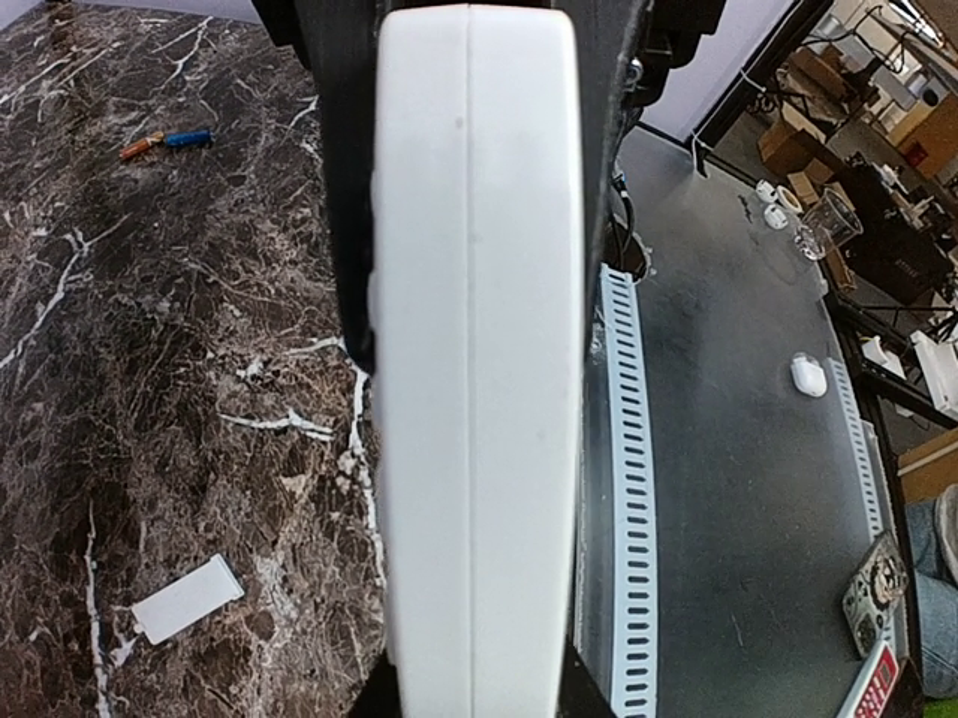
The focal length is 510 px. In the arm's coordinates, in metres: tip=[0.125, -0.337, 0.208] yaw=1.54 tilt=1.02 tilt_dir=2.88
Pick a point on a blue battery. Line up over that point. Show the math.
Blue battery: at (184, 138)
Spot straight below the gripper: (353, 639)
Offset right in the picture ≈ -0.198 m
Offset up in the picture ≈ 0.359 m
Picture right, in the arm's axes = (cos(yaw), sin(yaw)) = (cos(1.54), sin(1.54)) = (0.031, 1.000)
Picture up, in the arm's axes = (-sin(yaw), cos(yaw)) = (-1.000, 0.031)
Move = offset right × picture right + offset up × picture up = -0.198 × (0.031, 1.000) + 0.359 × (-1.000, 0.031) = (-0.365, -0.187) m
Goal = tip + move = (0.125, -0.337) + (-0.365, -0.187) = (-0.240, -0.524) m
Distance to move = √((-0.365)² + (-0.187)²) = 0.410 m
Already lined up (within 0.02 m)? 0.410 ≥ 0.02, so no
